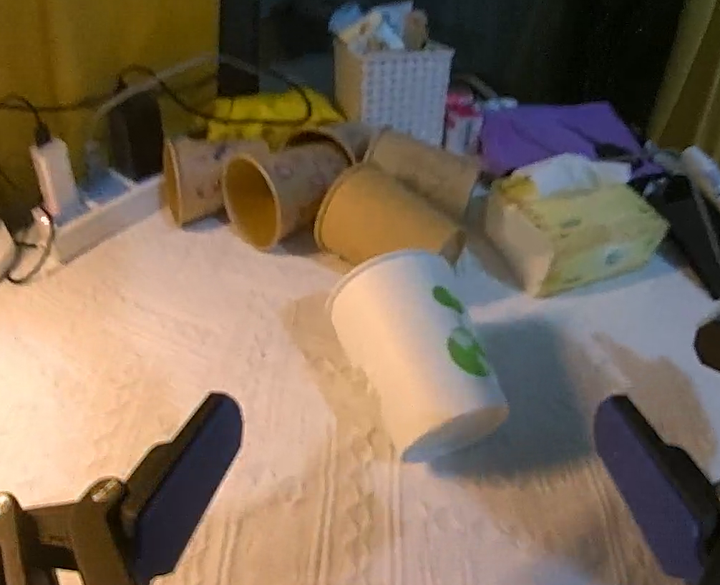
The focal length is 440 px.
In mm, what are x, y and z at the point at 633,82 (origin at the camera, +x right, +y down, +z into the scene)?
(602, -477, 764)

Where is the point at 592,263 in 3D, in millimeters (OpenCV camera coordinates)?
(158, -19, 269)

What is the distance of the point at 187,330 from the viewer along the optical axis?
0.259 meters

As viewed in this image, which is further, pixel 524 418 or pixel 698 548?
pixel 524 418

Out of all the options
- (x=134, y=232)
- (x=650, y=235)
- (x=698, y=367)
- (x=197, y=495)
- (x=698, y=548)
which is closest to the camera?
(x=698, y=548)

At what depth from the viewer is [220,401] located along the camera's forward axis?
0.108 meters

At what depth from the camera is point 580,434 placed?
0.668 ft

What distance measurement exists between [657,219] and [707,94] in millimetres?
741

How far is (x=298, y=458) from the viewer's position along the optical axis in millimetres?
199

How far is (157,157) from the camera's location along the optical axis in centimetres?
34.9

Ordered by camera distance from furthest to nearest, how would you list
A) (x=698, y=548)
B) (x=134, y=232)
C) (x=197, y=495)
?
(x=134, y=232), (x=197, y=495), (x=698, y=548)

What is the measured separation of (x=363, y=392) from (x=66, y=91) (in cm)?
35.6

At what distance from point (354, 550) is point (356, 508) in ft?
0.067

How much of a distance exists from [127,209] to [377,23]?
28.2 cm

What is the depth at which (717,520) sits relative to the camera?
0.054m

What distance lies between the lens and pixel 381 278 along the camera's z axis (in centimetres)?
19.8

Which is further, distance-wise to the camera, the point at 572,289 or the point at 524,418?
the point at 572,289

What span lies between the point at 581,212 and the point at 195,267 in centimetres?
27.4

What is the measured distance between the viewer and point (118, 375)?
229 millimetres

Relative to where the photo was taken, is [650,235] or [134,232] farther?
[134,232]

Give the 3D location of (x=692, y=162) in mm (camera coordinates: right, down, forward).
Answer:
(347, -138, 351)

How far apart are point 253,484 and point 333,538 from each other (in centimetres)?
4.5

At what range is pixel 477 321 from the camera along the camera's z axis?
0.268m
